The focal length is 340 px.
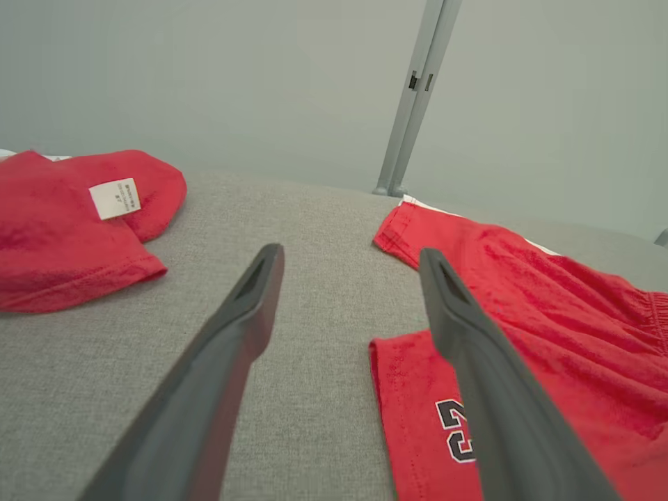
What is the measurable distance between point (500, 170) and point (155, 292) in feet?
2.615

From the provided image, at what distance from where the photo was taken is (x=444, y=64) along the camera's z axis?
0.642 metres

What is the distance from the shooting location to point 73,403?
0.172m

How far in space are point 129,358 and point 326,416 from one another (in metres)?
0.118

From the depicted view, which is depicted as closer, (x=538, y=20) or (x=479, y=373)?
(x=479, y=373)

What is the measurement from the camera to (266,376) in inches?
8.01

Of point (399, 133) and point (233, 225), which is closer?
point (233, 225)

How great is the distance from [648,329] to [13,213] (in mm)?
470

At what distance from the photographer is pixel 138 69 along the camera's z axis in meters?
0.580

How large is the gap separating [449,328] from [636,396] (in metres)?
0.241

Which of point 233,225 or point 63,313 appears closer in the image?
point 63,313

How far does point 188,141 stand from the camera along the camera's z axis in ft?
2.176

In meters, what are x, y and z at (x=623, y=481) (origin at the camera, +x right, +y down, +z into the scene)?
(0.162, 0.130, 0.180)

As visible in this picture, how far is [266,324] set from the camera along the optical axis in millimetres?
84

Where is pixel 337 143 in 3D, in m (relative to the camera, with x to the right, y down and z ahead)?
(0.008, -0.224, 0.698)

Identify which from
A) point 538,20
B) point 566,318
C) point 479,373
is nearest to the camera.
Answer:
point 479,373

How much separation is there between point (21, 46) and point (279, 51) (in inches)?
17.09

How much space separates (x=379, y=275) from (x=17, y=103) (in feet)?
2.422

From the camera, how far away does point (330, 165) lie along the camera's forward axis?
0.726 m

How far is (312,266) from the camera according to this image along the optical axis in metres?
0.287

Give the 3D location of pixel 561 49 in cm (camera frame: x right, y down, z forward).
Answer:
(46.0, -40.7, 64.4)

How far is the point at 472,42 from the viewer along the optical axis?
24.47 inches

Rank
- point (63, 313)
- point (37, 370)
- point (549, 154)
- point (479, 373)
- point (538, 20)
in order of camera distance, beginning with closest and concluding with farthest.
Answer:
point (479, 373)
point (37, 370)
point (63, 313)
point (538, 20)
point (549, 154)
